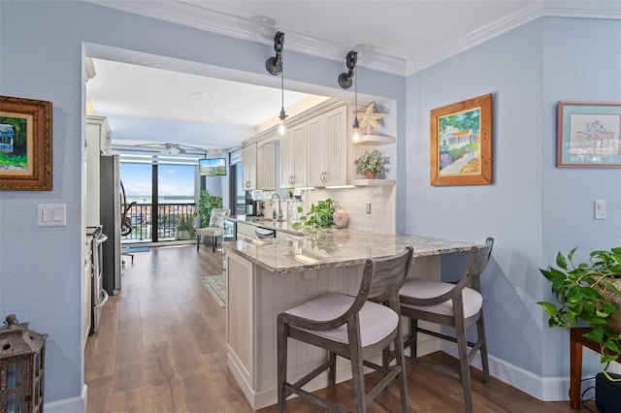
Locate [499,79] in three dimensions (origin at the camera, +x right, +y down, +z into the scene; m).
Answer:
(1.33, -0.89, 2.39)

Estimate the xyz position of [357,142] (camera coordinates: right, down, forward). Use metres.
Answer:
(0.42, -0.56, 3.00)

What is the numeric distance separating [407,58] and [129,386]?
10.9ft

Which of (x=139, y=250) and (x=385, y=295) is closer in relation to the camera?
(x=385, y=295)

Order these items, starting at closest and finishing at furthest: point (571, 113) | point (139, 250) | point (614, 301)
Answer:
point (614, 301) < point (571, 113) < point (139, 250)

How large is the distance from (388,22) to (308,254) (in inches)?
66.2

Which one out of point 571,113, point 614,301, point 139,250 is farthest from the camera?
point 139,250

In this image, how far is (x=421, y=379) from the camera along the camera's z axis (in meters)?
2.37

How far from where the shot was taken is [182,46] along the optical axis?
2.18 m

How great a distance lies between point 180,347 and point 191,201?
6.74 metres

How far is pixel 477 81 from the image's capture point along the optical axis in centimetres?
254

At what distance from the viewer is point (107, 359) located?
2656 mm

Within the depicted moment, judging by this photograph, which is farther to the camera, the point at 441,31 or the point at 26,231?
the point at 441,31

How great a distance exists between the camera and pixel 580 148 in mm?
2145

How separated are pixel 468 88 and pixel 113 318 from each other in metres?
3.98

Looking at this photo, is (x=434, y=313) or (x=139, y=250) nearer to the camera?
(x=434, y=313)

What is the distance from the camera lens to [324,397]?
7.06 feet

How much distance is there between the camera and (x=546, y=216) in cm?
212

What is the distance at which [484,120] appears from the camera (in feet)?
8.06

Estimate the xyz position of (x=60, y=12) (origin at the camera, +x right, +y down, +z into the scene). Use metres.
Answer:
(-1.38, -1.07, 1.87)

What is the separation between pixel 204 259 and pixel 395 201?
15.6 feet

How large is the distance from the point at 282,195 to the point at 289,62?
3.00 metres

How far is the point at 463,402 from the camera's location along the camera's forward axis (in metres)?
2.10
